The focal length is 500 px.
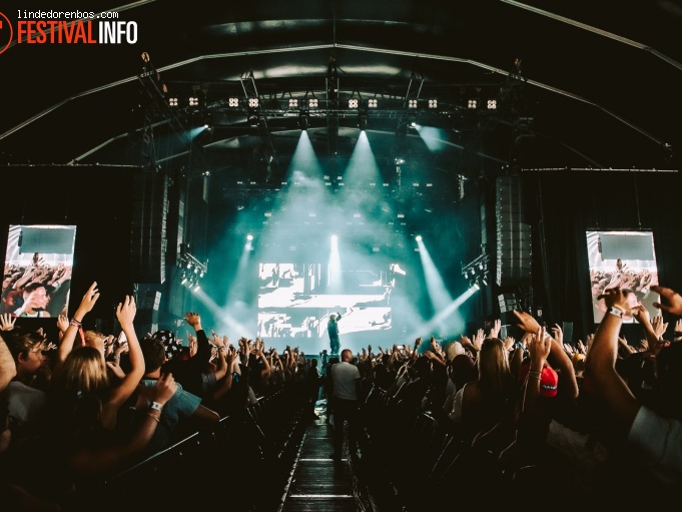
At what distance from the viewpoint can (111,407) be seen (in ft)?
8.74

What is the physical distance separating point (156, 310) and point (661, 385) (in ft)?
45.8

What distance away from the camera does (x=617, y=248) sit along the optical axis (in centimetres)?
1462

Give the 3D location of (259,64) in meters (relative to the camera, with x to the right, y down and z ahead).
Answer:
(-2.34, -5.50, 14.51)

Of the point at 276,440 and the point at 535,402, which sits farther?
the point at 276,440

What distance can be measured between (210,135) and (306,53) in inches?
199

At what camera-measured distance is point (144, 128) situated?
43.8ft

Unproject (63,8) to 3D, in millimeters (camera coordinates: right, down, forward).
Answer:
(-5976, -5327, 10842)

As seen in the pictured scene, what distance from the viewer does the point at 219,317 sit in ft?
68.3

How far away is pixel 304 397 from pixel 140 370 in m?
10.5

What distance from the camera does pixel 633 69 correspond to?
40.3ft

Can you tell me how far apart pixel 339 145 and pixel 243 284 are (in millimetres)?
7062

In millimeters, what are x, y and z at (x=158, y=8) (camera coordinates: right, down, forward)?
(-4204, -5702, 11615)

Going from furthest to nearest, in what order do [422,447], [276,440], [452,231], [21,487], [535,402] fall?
[452,231]
[276,440]
[422,447]
[535,402]
[21,487]

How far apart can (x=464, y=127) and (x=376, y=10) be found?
4.51 m

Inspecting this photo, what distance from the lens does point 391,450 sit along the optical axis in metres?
6.37

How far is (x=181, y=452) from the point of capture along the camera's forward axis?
3101 millimetres

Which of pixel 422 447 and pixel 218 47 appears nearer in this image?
pixel 422 447

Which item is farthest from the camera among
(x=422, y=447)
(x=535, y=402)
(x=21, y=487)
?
(x=422, y=447)

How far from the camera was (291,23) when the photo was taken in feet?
42.6

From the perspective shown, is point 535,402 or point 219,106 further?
point 219,106

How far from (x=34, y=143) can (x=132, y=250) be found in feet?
16.5

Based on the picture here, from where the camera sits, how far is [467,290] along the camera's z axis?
19.7 meters
